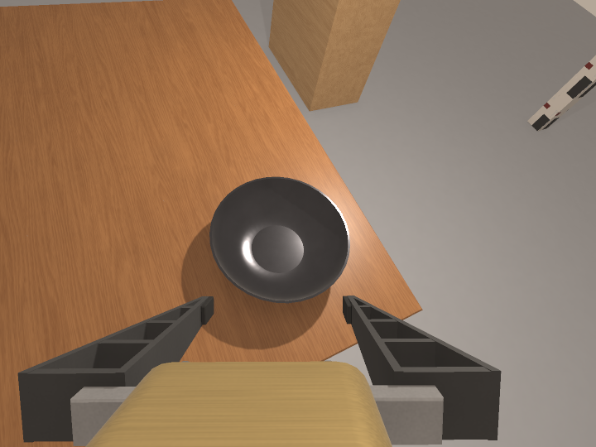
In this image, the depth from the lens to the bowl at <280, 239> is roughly 18.9in.
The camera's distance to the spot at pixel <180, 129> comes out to 21.9in.
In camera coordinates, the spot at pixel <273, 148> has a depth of 22.6in.
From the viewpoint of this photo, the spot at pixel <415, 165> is 69.6in away.
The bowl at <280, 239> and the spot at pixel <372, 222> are 43.8in apart.
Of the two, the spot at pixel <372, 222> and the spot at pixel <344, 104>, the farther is the spot at pixel <344, 104>.
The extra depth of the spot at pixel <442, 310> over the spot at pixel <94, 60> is 30.0in.
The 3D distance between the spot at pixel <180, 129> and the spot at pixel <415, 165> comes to 58.7in.
